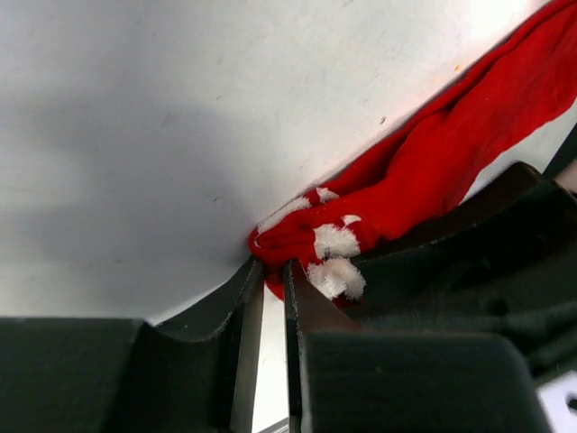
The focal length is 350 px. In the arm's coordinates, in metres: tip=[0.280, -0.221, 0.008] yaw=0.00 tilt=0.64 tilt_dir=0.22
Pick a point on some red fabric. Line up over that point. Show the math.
Red fabric: pixel (416, 175)
Spot straight below the gripper: (273, 260)
Error right in the picture ≈ 0.073 m
Error up in the picture ≈ 0.019 m
Picture right, in the arm's axes = (cos(yaw), sin(yaw)) = (cos(0.00), sin(0.00)) = (1.000, 0.000)
Picture up, in the arm's axes = (-sin(yaw), cos(yaw)) = (0.000, 1.000)
Move = error right · picture right + error up · picture up = 0.073 · (1.000, 0.000) + 0.019 · (0.000, 1.000) = (0.073, 0.019) m
New position = tip + move = (0.280, -0.221) + (0.073, 0.019) = (0.353, -0.202) m
Distance to move = √(0.073² + 0.019²) = 0.075 m
Lined up before the move (within 0.02 m)? 0.075 ≥ 0.02, so no
